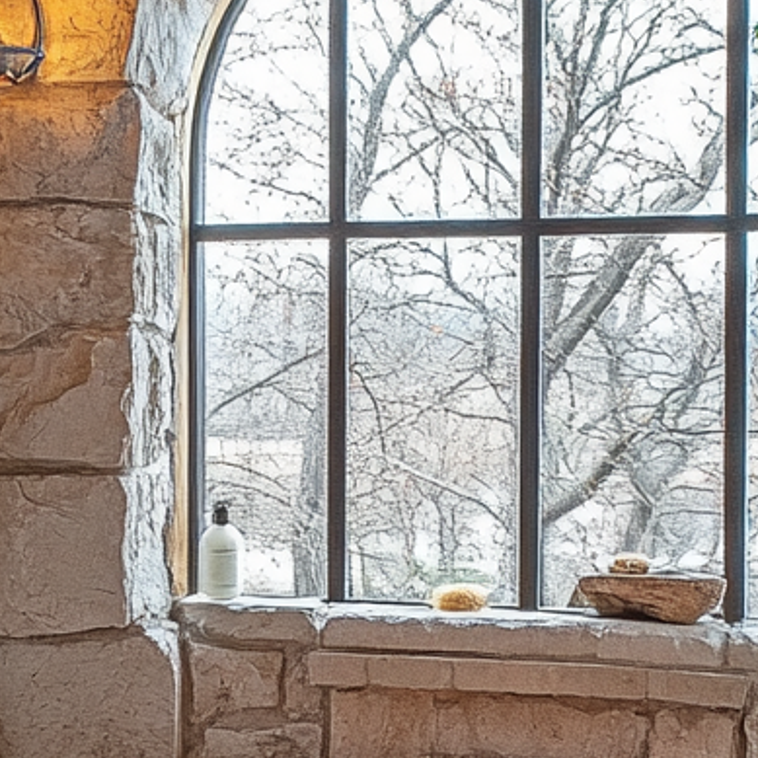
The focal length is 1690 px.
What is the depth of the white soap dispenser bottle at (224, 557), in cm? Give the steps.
Endpoints: (224, 502), (214, 599)
Actual span ≈ 17.7 cm
Apparent span = √((224 − 214)² + (599 − 502)²) = 98 px
Depth = focal length × actual span / apparent span = 1690 × 17.7 / 98 = 305.2 cm
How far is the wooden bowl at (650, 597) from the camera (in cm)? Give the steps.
Endpoints: (576, 590), (720, 601)
Actual span ≈ 23.9 cm
Apparent span = √((720 − 576)² + (601 − 590)²) = 144 px
Depth = focal length × actual span / apparent span = 1690 × 23.9 / 144 = 280.5 cm
